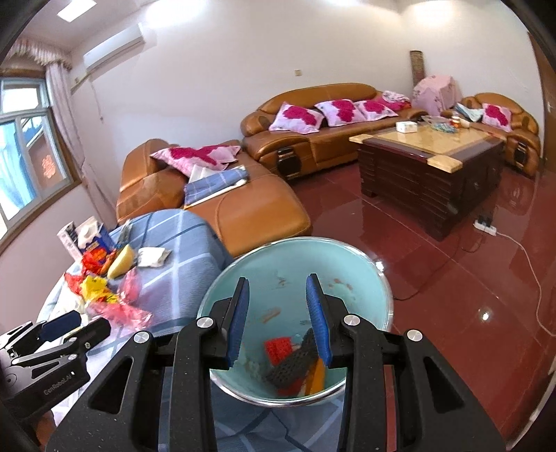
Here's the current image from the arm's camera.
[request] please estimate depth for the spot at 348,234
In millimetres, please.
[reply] Around 1224 mm.
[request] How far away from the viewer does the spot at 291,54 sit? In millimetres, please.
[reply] Depth: 2122 mm.
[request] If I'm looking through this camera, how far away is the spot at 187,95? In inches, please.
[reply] 79.5 in, roughly.
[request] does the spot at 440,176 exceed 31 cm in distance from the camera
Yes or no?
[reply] yes
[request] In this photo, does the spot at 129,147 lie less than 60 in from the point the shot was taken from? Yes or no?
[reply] no
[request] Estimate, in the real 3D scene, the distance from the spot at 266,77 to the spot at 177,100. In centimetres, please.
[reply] They're about 112.5 cm apart.
